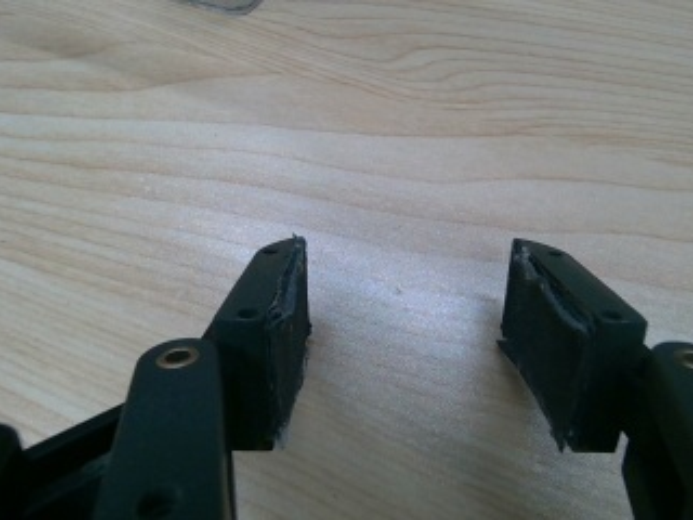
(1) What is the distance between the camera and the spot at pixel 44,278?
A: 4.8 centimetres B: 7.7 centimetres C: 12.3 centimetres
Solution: C
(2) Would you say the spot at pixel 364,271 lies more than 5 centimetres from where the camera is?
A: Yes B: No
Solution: A
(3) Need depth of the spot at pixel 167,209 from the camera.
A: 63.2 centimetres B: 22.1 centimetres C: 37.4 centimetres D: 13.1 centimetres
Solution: D
